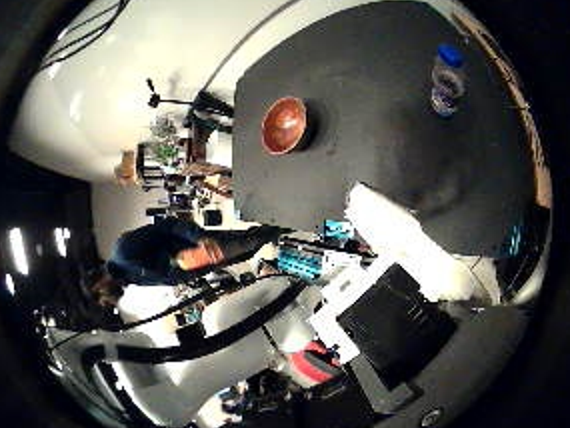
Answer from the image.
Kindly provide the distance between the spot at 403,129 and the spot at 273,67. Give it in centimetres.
64.0 cm

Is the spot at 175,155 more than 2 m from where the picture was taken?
no

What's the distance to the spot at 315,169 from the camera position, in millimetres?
467 mm

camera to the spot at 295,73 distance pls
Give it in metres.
0.463 m

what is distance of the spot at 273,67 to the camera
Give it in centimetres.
53.4 cm

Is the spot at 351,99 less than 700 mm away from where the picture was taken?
yes

